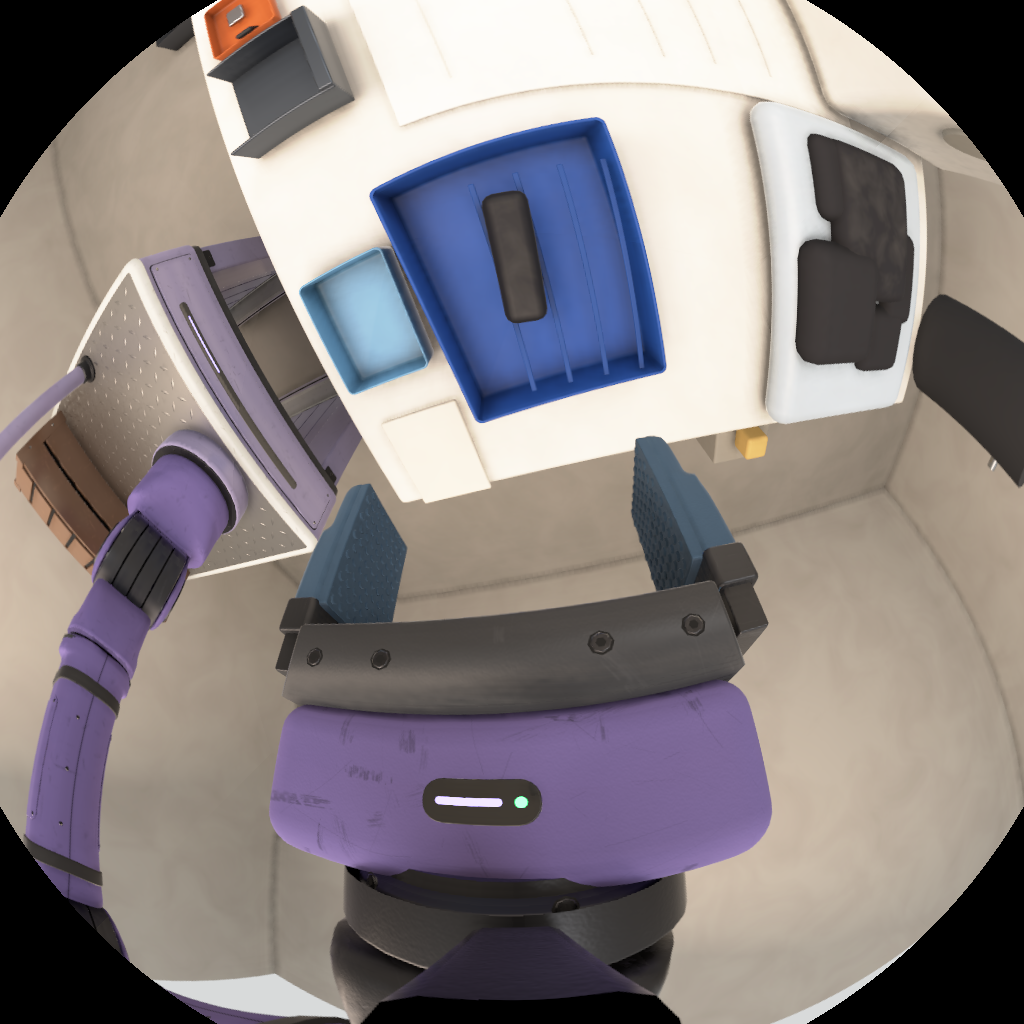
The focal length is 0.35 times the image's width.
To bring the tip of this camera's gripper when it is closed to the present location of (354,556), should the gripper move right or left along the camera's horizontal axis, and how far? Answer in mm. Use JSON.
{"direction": "left", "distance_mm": 48}

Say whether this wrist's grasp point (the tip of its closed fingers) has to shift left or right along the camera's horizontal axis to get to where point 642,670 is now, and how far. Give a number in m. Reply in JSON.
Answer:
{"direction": "right", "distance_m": 0.024}

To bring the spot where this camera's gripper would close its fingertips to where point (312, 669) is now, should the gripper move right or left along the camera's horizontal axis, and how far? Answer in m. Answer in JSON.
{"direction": "left", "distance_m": 0.042}

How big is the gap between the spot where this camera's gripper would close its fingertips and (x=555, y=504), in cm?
166.2

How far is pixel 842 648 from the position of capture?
1214 millimetres

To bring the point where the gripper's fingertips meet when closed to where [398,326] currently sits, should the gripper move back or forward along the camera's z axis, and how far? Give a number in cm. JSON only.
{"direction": "forward", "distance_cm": 31.0}

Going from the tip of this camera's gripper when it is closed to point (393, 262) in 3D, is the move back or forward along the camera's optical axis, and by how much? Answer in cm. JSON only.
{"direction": "forward", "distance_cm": 22.7}

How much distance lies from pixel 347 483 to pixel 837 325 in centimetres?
186.5

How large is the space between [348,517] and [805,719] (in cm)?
201.5

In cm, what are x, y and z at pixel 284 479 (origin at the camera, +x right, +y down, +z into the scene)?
(-36.6, -5.2, 49.0)

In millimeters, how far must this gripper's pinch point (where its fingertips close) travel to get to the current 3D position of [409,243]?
419

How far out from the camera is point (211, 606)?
1479 mm

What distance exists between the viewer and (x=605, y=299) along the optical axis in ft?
1.37

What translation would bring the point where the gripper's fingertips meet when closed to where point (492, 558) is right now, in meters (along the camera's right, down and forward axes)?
(-0.112, 0.276, 1.932)

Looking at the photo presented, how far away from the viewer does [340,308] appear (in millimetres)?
411

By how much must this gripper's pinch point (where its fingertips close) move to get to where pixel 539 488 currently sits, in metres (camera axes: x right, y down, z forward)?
(0.134, -0.108, 1.572)

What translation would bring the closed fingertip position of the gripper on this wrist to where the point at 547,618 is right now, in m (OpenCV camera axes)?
(0.009, 0.025, -0.066)

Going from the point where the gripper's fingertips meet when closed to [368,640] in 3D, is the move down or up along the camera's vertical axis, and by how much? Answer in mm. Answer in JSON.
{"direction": "down", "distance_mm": 32}

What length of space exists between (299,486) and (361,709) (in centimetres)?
57.5

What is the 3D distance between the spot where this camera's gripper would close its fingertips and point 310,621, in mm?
79
